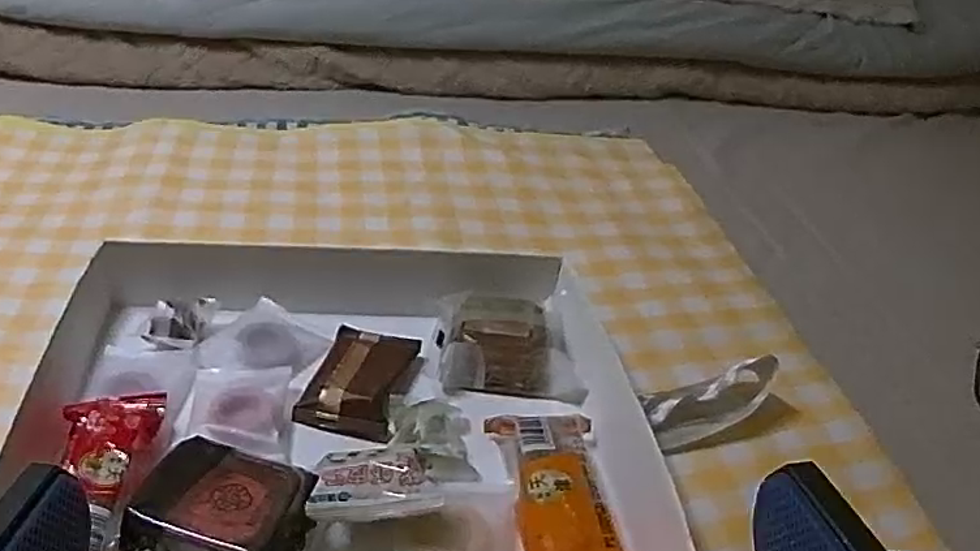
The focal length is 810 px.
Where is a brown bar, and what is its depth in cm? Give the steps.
Pixel: (364, 381)
Edge pixels: (319, 363), (393, 396)
Size in pixels = sqrt((393 - 319)**2 + (396 - 363)**2) = 81 px
True size ~ 4.9 cm
Distance = focal length * true size / size in pixels = 810 * 4.9 / 81 = 49.0 cm
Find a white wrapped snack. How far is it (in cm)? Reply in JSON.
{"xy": [377, 485], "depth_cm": 36.2}
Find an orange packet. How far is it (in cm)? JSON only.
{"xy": [566, 511], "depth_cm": 35.9}
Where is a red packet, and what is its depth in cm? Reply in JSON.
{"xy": [103, 439], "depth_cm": 37.5}
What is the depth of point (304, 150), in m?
0.74
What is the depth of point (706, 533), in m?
0.38
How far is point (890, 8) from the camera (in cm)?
105.2
